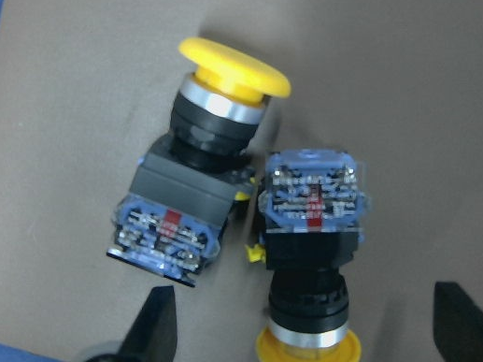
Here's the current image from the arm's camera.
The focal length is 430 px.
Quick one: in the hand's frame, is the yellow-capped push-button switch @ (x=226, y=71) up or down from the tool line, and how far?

Up 8.1 cm.

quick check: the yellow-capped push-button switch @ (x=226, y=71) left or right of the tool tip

Left.

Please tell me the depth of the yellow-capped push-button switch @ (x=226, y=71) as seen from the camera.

14.2 cm.

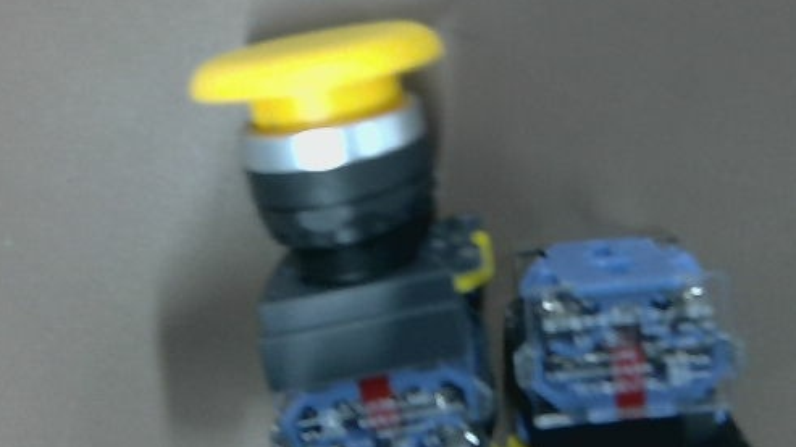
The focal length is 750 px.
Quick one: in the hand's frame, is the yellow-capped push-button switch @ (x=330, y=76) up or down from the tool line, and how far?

Up 7.8 cm.

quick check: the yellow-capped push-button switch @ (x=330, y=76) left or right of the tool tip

Left.

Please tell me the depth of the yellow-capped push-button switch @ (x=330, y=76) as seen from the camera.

13.0 cm.

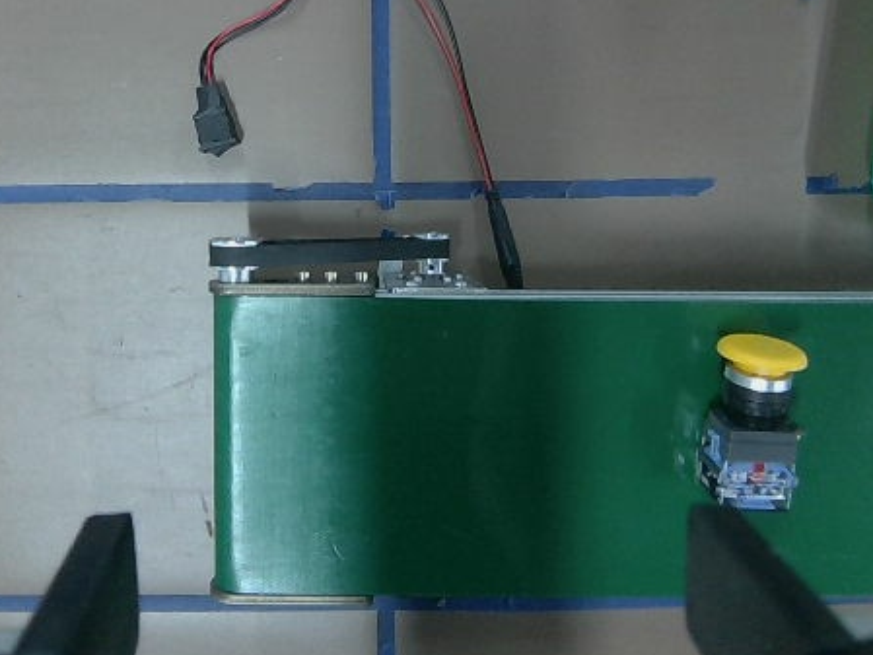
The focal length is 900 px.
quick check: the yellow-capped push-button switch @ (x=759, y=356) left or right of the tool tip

Right.

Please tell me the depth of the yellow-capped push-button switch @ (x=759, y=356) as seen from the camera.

42.4 cm.

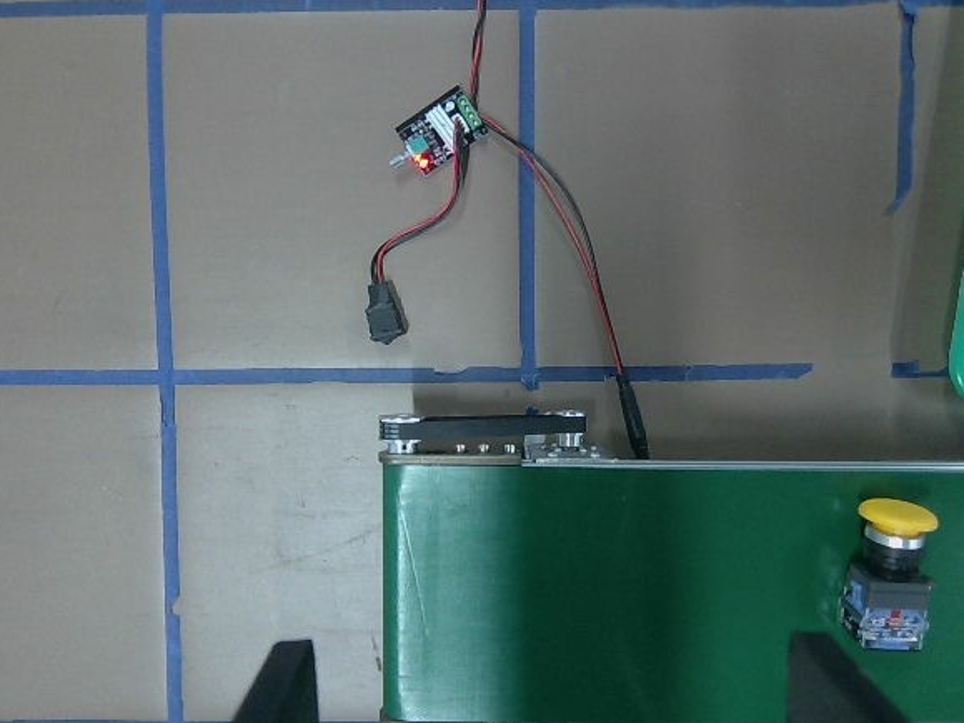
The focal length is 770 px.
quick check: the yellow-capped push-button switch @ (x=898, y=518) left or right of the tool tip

Right.

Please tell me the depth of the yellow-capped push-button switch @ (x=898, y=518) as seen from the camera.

42.1 cm.

